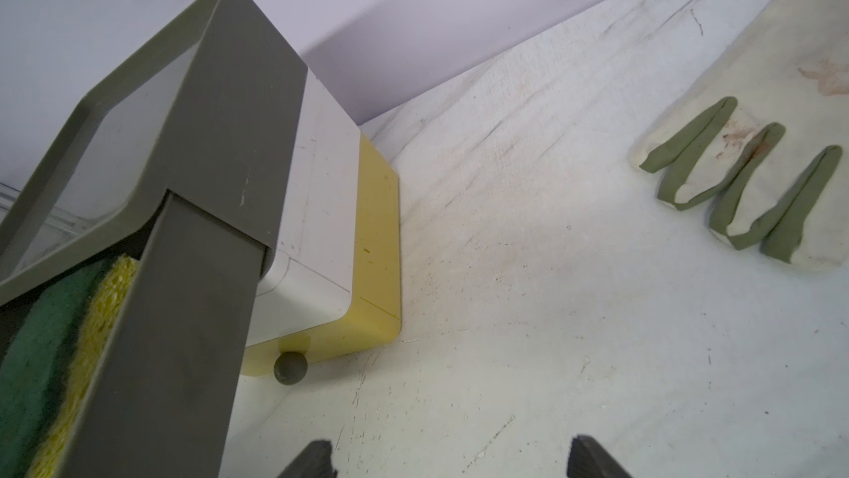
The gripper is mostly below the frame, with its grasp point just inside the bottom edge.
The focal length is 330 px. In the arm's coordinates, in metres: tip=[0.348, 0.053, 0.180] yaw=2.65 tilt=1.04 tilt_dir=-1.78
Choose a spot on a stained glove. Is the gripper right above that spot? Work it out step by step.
Stained glove: at (802, 130)
Going straight down, the gripper lands at: (555, 464)
Offset right in the picture ≈ 0.199 m
Offset up in the picture ≈ 0.189 m
Picture right, in the arm's axes = (cos(yaw), sin(yaw)) = (cos(2.65), sin(2.65)) = (-0.882, 0.472)
Picture up, in the arm's axes = (-sin(yaw), cos(yaw)) = (-0.472, -0.882)
Move = offset right · picture right + offset up · picture up = 0.199 · (-0.882, 0.472) + 0.189 · (-0.472, -0.882) = (-0.265, -0.073) m
New position = tip + move = (0.348, 0.053) + (-0.265, -0.073) = (0.083, -0.020) m
Length of the move = √((-0.265)² + (-0.073)²) = 0.275 m
Lined up (within 0.02 m)? 0.275 ≥ 0.02, so no
